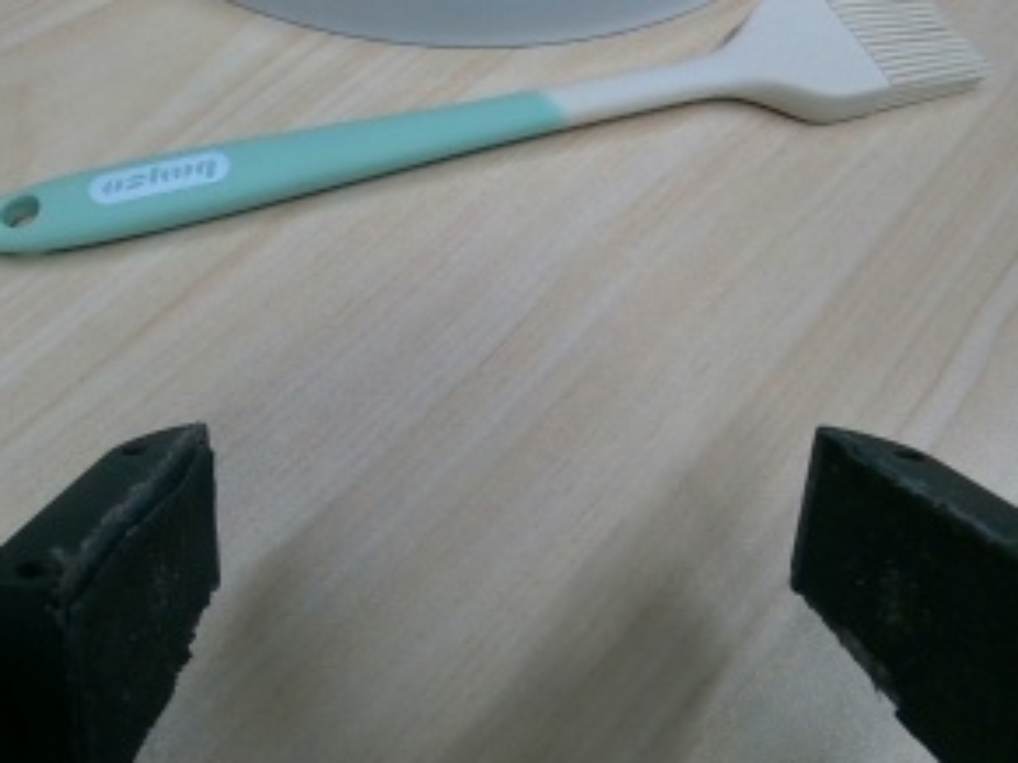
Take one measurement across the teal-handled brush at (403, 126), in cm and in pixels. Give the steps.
True span ≈ 19.3 cm
Endpoints: (22, 190), (958, 35)
Span in the image = √((958 − 22)² + (190 − 35)²) = 949 px
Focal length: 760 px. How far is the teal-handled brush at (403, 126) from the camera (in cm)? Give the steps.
Depth = focal length × true span ÷ span in the image = 760 × 19.3 ÷ 949 = 15.5 cm
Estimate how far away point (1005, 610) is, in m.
0.064
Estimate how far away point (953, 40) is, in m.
0.163
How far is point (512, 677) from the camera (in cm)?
10.9
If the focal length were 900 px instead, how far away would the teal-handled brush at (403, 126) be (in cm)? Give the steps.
Depth = focal length × true span ÷ span in the image = 900 × 19.3 ÷ 949 = 18.3 cm
